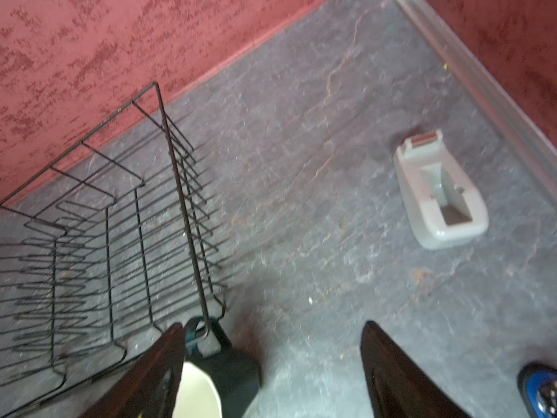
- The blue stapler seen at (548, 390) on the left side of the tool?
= No.
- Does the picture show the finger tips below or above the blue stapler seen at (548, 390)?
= Above.
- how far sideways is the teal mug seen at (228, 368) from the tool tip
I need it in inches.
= left by 1.7
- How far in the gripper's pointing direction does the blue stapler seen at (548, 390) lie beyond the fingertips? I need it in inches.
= 2.1
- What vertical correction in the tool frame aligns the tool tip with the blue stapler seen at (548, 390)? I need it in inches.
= down by 5.4
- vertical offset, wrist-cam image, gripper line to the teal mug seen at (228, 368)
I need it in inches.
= down by 6.4
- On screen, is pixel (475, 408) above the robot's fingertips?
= No.
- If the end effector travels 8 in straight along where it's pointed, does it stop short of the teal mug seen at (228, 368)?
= No.
